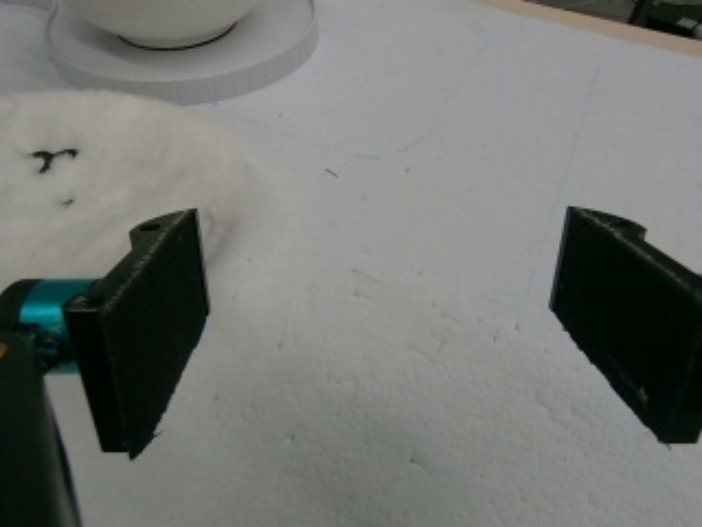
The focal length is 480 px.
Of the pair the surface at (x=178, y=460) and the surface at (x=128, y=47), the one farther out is the surface at (x=128, y=47).
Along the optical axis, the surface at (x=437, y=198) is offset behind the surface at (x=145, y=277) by 13.4 cm.
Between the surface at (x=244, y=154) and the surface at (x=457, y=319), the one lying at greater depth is the surface at (x=244, y=154).
